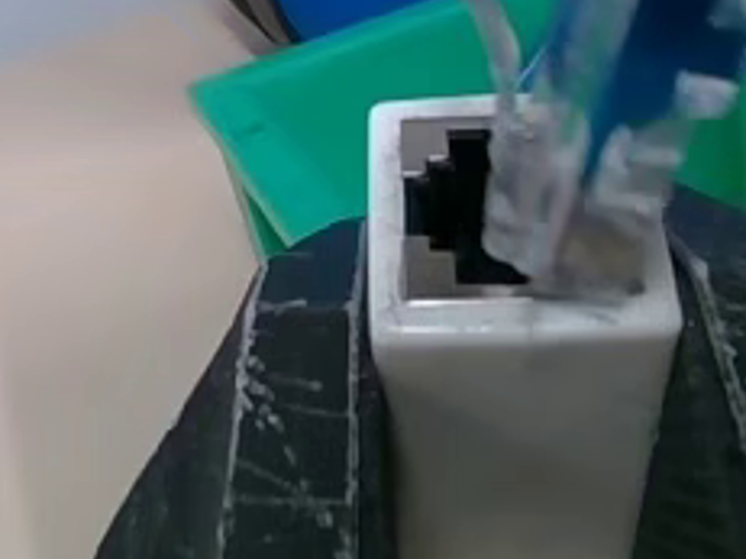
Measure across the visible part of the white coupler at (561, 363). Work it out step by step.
True size ≈ 1.6 cm
Edges: (376, 363), (670, 363)
Size in pixels = 670 - 376 = 294 px
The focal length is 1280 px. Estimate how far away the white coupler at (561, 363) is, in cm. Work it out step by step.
Depth = focal length * true size / size in pixels = 1280 * 1.6 / 294 = 7.0 cm
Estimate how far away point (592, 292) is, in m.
0.070
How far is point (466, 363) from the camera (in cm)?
7.1
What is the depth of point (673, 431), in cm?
7.1
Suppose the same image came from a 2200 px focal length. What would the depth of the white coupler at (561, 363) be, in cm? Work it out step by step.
Depth = focal length * true size / size in pixels = 2200 * 1.6 / 294 = 12.0 cm
